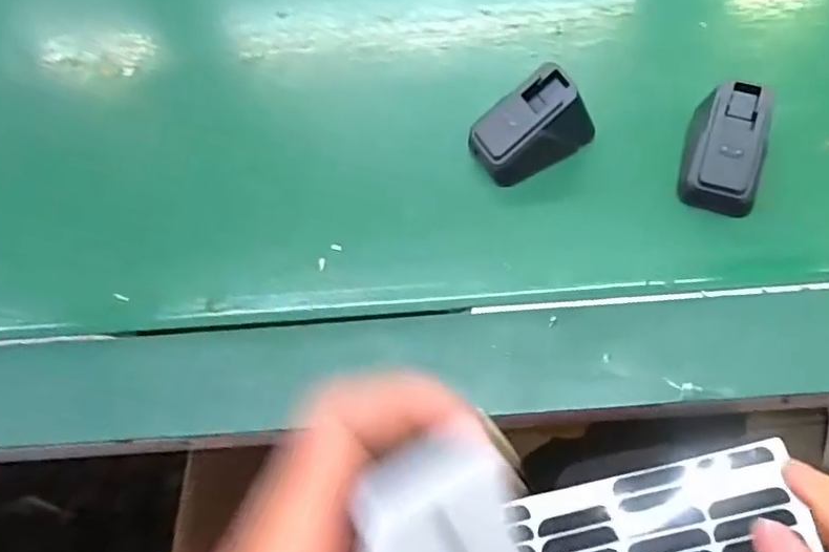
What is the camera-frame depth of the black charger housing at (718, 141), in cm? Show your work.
Opposite edges: (739, 81), (711, 212)
Physical size across the view ≈ 7.2 cm
Size in pixels = √((739 - 711)² + (212 - 81)²) = 134 px
Focal length ≈ 620 px
Depth = focal length × physical size / size in pixels = 620 × 7.2 / 134 = 33.3 cm
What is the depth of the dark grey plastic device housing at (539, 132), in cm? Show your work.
Opposite edges: (482, 167), (578, 91)
Physical size across the view ≈ 7.0 cm
Size in pixels = √((578 - 482)² + (167 - 91)²) = 122 px
Depth = focal length × physical size / size in pixels = 620 × 7.0 / 122 = 35.6 cm
